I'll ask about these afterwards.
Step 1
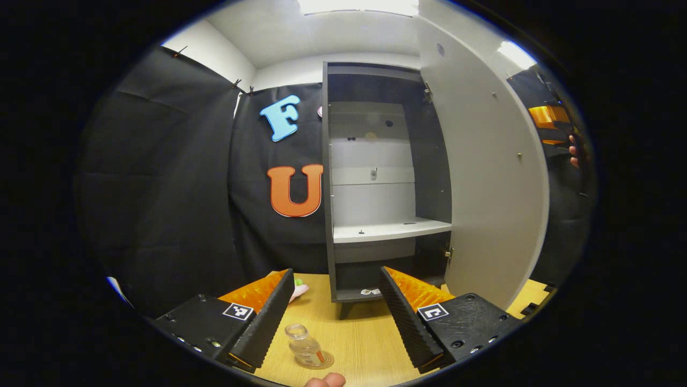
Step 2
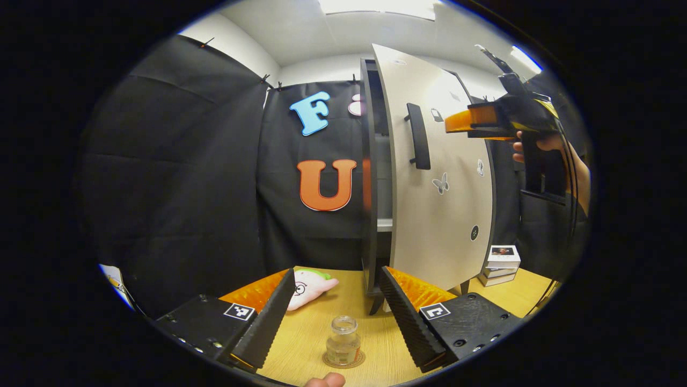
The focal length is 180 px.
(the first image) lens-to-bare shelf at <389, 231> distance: 16.2 inches
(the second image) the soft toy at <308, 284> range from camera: 19.7 inches
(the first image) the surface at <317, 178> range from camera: 32.2 inches
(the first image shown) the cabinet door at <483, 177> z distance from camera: 11.1 inches
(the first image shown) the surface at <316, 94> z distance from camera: 34.2 inches
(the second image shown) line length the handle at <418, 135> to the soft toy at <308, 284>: 23.3 inches
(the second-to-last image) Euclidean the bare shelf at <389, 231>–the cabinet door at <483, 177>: 10.8 inches
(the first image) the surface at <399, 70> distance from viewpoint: 15.8 inches
